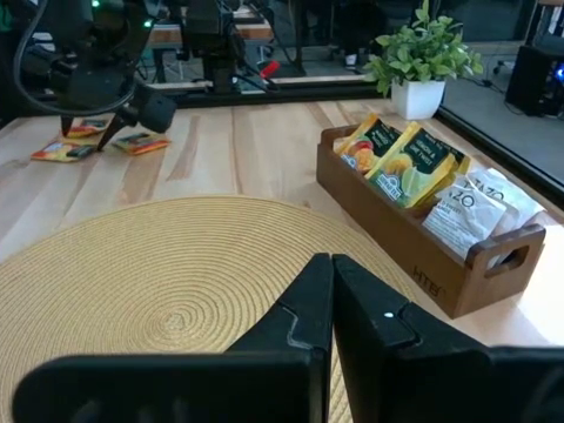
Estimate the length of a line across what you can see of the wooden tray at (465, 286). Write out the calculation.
Real span ~ 25.0 cm
Edge pixels: (316, 174), (525, 287)
Apparent span = sqrt((525 - 316)**2 + (287 - 174)**2) = 238 px
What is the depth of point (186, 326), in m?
0.279
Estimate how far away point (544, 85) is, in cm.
313.8
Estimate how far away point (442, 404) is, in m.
0.042
